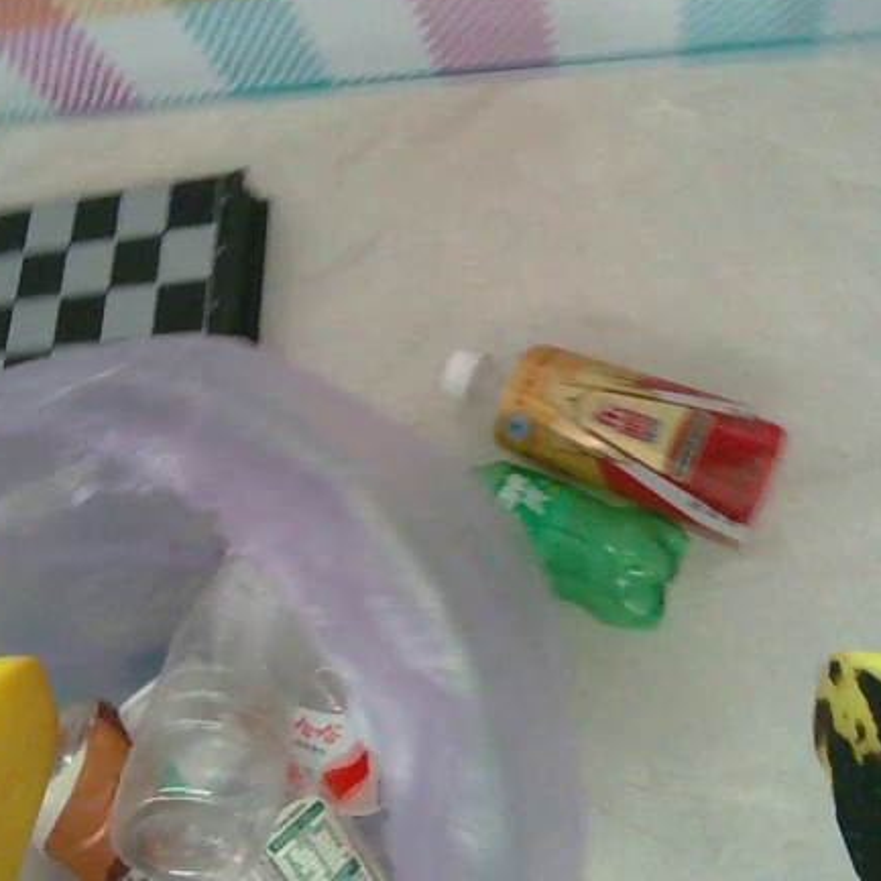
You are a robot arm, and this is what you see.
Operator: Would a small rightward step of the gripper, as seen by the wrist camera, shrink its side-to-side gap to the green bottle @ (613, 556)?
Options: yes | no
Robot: yes
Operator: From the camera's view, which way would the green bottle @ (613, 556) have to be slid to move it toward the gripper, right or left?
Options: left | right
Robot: left
